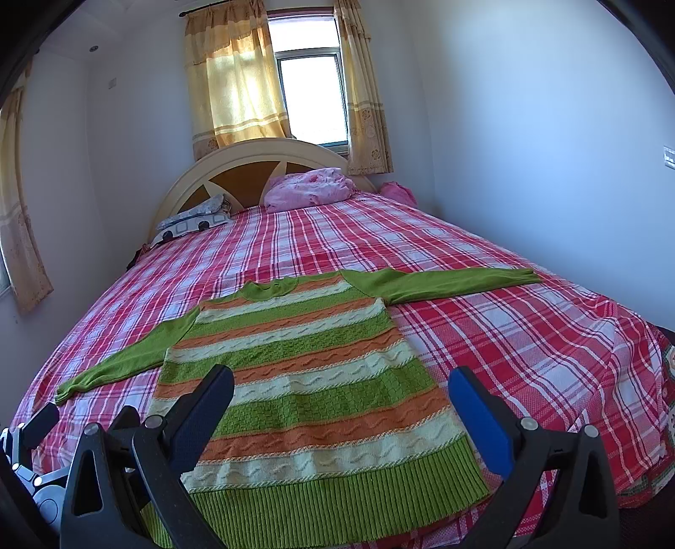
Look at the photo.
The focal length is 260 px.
**What distance is the spot at (533, 340) from the camera at?**
Approximately 32.3 centimeters.

**Depth-wise, which is further back, the spot at (463, 245) or the spot at (250, 362)?**
The spot at (463, 245).

**Tell me the distance between the camera and the spot at (238, 456).**
Approximately 23.8 centimeters.

**Please tell me the depth of the spot at (188, 96) as seen from the camera.**
Approximately 135.5 centimeters.

